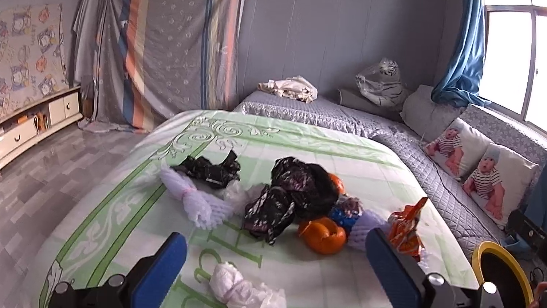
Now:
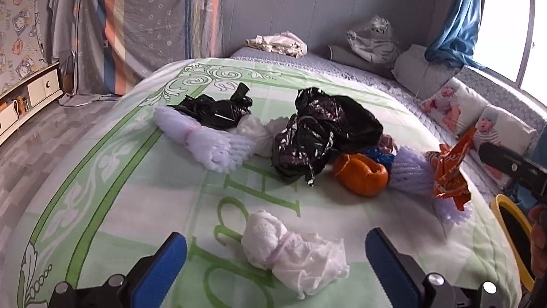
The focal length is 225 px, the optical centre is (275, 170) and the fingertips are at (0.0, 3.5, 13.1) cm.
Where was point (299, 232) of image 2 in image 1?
[252, 280]
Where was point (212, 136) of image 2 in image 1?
[199, 202]
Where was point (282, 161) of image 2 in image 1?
[246, 227]
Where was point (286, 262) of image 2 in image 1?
[236, 300]
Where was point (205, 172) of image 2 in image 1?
[195, 227]
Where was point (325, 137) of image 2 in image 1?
[286, 208]
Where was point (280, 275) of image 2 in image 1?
out of view
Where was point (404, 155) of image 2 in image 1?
[364, 218]
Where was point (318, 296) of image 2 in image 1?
out of view
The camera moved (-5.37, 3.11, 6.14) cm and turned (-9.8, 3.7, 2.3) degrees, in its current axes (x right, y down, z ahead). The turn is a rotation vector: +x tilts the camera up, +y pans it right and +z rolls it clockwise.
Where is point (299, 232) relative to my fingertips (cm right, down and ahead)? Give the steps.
In image 1: (252, 280)
Lens distortion: small
Corrected for the turn = (252, 280) rotated by (9.8, -3.7, -2.3) degrees = (243, 237)
Shift in x = 243 - 299 = -56 px
Pixels from centre = 243 - 275 = -32 px
Depth = (focal length * move right - pixels from centre * move ahead) / shift = (225 * (-5.37) - (-32) * 6.14) / (-56) = (-1208.25 - (-196.48)) / (-56) = -1011.77 / (-56) = 18.1 cm
Right of the camera = (x - centre x) * depth / focal length = (299 - 275) * 18.1 / 225 = 1.9 cm
Down from the camera = (y - centre y) * depth / focal length = (232 - 170) * 18.1 / 225 = 5.0 cm
From the fingertips = (right, down, depth) - fingertips = (1.9, 5.0, 18.1) - (0.0, 3.5, 13.1) = (1.9, 1.5, 5.0) cm
If I closed now, would that point be between the fingertips? no
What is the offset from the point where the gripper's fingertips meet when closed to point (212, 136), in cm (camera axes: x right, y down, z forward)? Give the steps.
In image 1: (199, 202)
Lens distortion: too large to triangulate
Depth ≈ 22.3 cm
Right of the camera ≈ -6.6 cm
Down from the camera ≈ -3.5 cm
From the fingertips = (right, down, depth) - fingertips = (-6.6, -3.5, 22.3) - (0.0, 3.5, 13.1) = (-6.6, -7.0, 9.2) cm
If I closed now, would that point be between the fingertips? no
